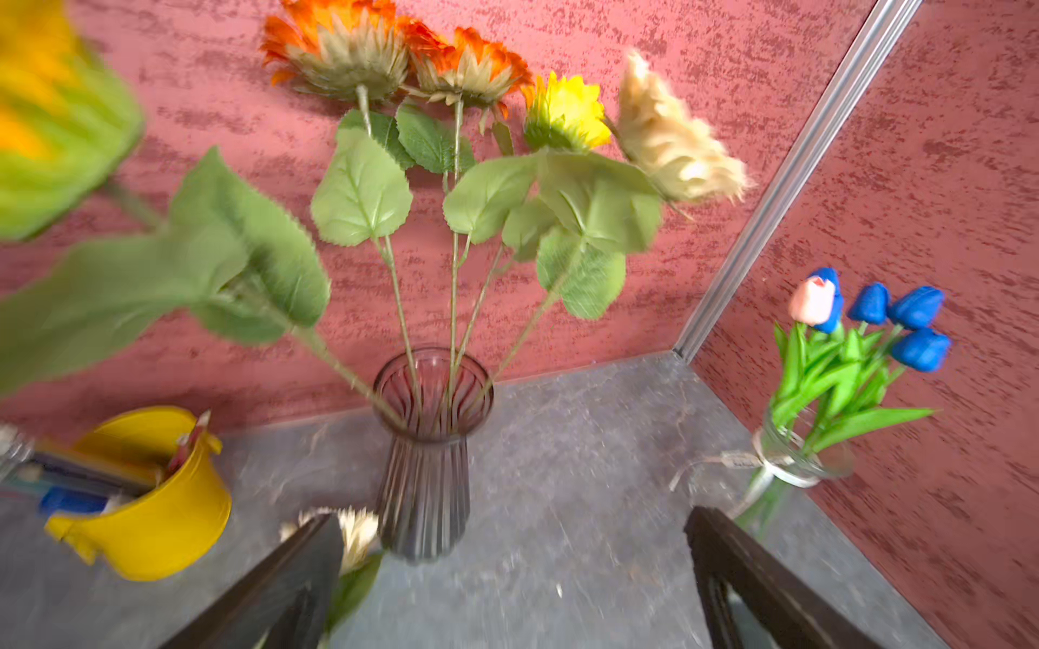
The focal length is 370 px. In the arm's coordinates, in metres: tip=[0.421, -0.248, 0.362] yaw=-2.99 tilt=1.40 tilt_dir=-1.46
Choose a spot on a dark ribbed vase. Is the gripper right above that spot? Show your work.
Dark ribbed vase: at (423, 483)
Spot straight below the gripper: below the image
Offset right in the image ≈ -0.033 m
Offset up in the image ≈ 0.130 m
Image right, in the arm's axes = (cos(yaw), sin(yaw)) = (cos(-2.99), sin(-2.99)) = (-0.989, -0.151)
Image up, in the arm's axes = (-sin(yaw), cos(yaw)) = (0.151, -0.989)
Move = offset right * image right + offset up * image up = -0.033 * (-0.989, -0.151) + 0.130 * (0.151, -0.989) = (0.052, -0.124) m
Target = tip + move = (0.421, -0.248) + (0.052, -0.124) = (0.473, -0.372) m
Distance to move = sqrt(0.052^2 + (-0.124)^2) = 0.134 m
Lined up (within 0.02 m)? 0.134 >= 0.02, so no
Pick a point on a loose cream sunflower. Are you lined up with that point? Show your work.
Loose cream sunflower: at (357, 531)
Spot straight below the gripper: below the image
Offset right in the image ≈ -0.089 m
Offset up in the image ≈ 0.121 m
Image right, in the arm's axes = (cos(yaw), sin(yaw)) = (cos(-2.99), sin(-2.99)) = (-0.989, -0.151)
Image up, in the arm's axes = (-sin(yaw), cos(yaw)) = (0.151, -0.989)
Move = offset right * image right + offset up * image up = -0.089 * (-0.989, -0.151) + 0.121 * (0.151, -0.989) = (0.106, -0.106) m
Target = tip + move = (0.421, -0.248) + (0.106, -0.106) = (0.527, -0.354) m
Distance to move = sqrt(0.106^2 + (-0.106)^2) = 0.150 m
Lined up (within 0.02 m)? 0.150 >= 0.02, so no
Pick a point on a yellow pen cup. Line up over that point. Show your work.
Yellow pen cup: at (163, 505)
Spot straight below the gripper: below the image
Offset right in the image ≈ -0.240 m
Offset up in the image ≈ 0.110 m
Image right, in the arm's axes = (cos(yaw), sin(yaw)) = (cos(-2.99), sin(-2.99)) = (-0.989, -0.151)
Image up, in the arm's axes = (-sin(yaw), cos(yaw)) = (0.151, -0.989)
Move = offset right * image right + offset up * image up = -0.240 * (-0.989, -0.151) + 0.110 * (0.151, -0.989) = (0.254, -0.073) m
Target = tip + move = (0.421, -0.248) + (0.254, -0.073) = (0.675, -0.321) m
Distance to move = sqrt(0.254^2 + (-0.073)^2) = 0.264 m
Lined up already (within 0.02 m)? 0.264 >= 0.02, so no
